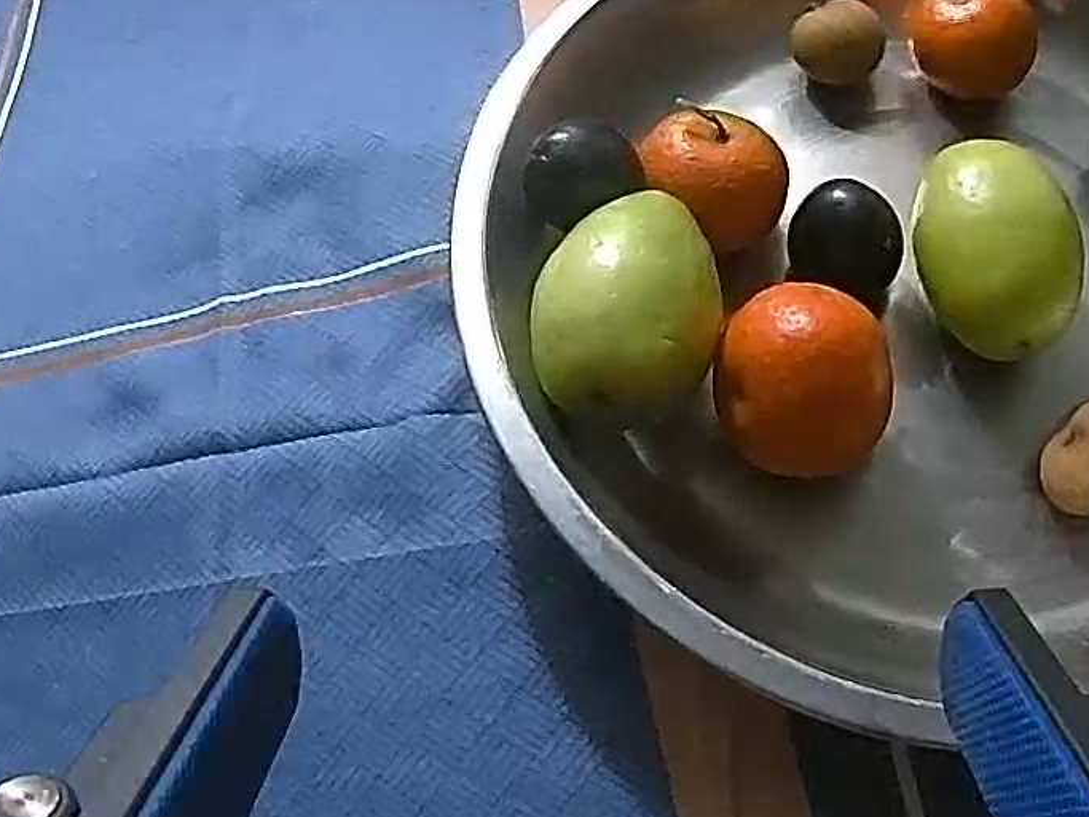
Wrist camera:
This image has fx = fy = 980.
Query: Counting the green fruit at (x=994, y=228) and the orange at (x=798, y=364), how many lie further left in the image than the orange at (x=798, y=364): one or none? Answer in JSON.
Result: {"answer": "none"}
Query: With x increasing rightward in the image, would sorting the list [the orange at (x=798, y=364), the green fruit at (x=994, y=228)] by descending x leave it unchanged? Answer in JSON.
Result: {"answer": "no"}
